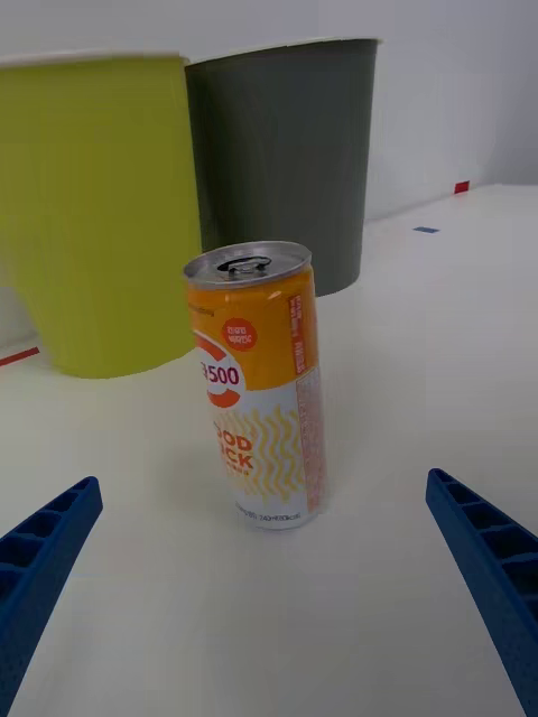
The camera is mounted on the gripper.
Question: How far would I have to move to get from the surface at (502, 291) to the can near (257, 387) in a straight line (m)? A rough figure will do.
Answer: 0.36

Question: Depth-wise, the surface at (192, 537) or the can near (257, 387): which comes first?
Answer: can near (257, 387)

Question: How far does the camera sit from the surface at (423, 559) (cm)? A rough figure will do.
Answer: 19

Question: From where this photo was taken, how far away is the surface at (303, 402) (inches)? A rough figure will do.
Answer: 7

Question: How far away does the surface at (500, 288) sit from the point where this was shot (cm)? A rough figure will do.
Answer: 44

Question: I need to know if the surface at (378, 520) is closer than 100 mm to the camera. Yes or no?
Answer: No

